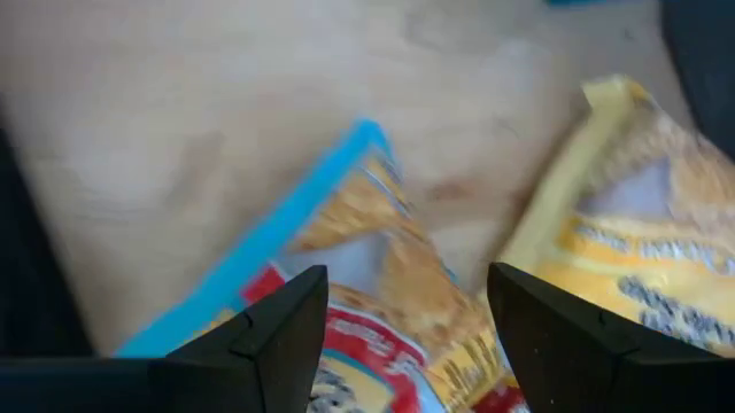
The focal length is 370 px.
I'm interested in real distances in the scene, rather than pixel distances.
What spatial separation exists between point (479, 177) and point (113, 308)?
16.5cm

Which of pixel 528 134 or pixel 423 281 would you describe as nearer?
pixel 423 281

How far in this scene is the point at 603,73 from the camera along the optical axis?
6.91 inches

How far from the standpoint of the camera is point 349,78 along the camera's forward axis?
15.1 centimetres

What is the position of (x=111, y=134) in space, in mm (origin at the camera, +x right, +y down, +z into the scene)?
(-95, -28, 135)

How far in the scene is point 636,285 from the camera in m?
0.153

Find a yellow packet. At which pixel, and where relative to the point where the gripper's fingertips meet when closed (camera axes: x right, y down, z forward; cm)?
(626, 234), offset (9.5, -0.9, 4.1)

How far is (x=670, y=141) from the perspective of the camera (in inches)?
5.84

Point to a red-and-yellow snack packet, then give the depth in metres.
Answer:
(379, 299), 0.128 metres

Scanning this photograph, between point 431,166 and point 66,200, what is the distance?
144 millimetres

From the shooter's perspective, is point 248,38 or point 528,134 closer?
point 248,38

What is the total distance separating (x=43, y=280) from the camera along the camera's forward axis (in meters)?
0.128

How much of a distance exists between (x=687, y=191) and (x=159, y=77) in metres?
0.211

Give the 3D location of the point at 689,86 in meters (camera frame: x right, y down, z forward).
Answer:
(0.159, -0.062, 0.184)

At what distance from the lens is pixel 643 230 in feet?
0.492

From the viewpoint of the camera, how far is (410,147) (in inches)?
6.39

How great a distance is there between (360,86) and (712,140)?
0.618 feet

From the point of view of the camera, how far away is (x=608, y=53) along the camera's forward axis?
0.570 feet
